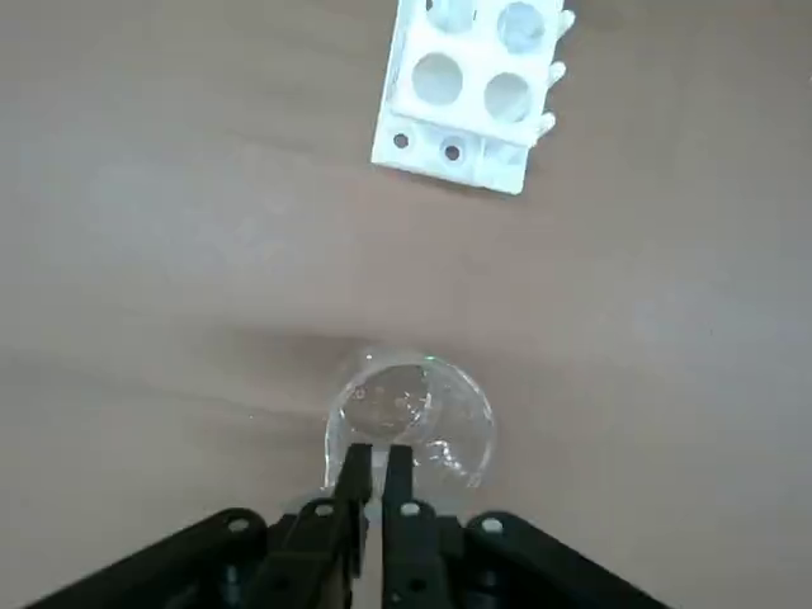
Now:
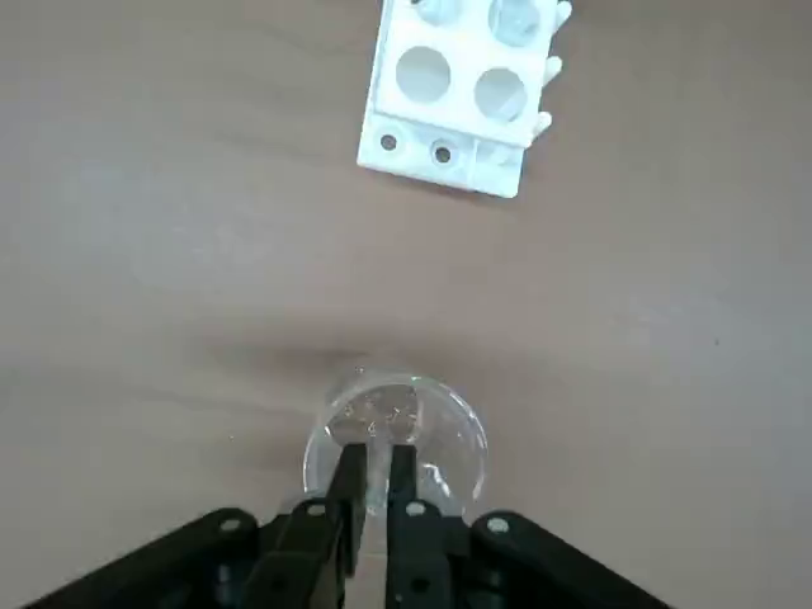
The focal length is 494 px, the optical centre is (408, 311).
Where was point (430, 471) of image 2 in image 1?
[441, 448]
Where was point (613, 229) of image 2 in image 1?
[613, 224]
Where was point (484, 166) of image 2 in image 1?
[490, 164]
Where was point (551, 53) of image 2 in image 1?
[555, 59]
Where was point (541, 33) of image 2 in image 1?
[545, 38]
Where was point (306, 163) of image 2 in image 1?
[323, 159]
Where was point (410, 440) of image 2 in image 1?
[419, 423]
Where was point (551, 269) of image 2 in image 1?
[553, 262]
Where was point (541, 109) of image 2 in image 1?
[545, 111]
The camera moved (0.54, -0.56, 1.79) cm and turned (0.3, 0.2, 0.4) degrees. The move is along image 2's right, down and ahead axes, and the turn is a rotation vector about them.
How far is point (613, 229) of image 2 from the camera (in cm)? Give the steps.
Match in image 1: (613, 224)
Lens distortion: small
Corrected for the turn = (613, 224) rotated by (-0.3, -0.2, -0.4) degrees = (610, 225)
Shift in y = 225 - 229 = -4 px, too small to triangulate
Depth by eye ≈ 32.6 cm
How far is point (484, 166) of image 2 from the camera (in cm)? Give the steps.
Match in image 1: (490, 164)
Lens distortion: small
Corrected for the turn = (490, 164) rotated by (-0.3, -0.2, -0.4) degrees = (487, 166)
Shift in x = 487 - 484 = 3 px, too small to triangulate
Depth by eye ≈ 30.1 cm
